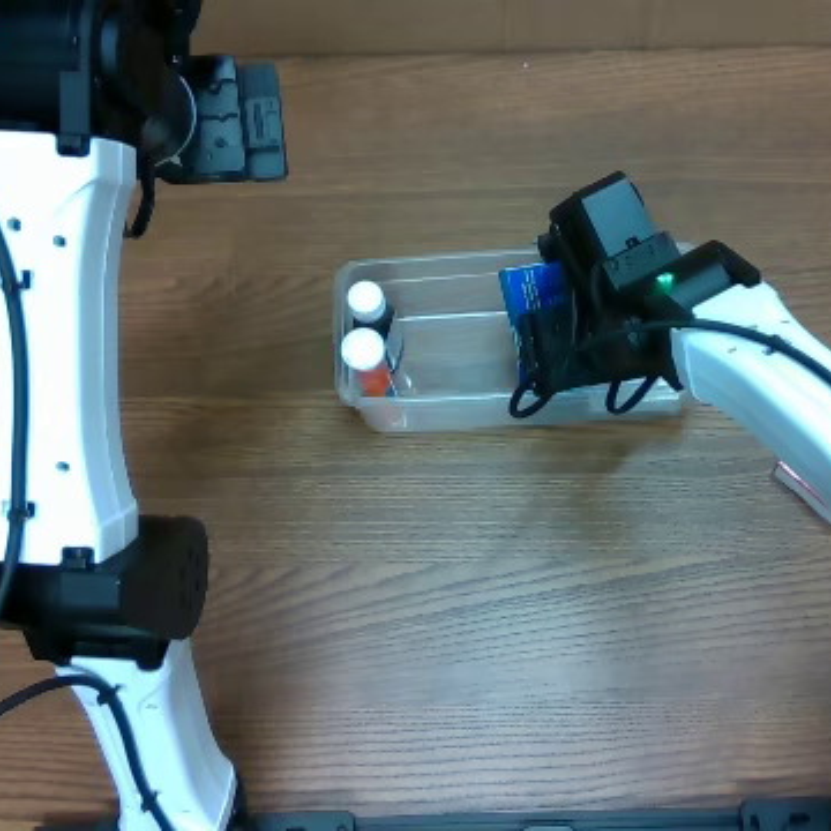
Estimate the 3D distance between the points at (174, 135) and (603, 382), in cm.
37.5
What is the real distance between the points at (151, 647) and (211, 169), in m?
0.265
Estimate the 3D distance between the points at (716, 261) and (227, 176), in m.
0.289
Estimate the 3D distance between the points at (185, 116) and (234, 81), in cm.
5.6
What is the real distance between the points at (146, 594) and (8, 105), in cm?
21.3
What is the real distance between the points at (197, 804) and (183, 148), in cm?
38.6
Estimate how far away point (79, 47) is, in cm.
40.9
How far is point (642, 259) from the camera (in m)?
0.679
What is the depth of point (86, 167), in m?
0.419
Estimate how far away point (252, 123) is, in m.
0.615
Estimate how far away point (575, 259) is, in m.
0.711
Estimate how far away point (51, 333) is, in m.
0.429
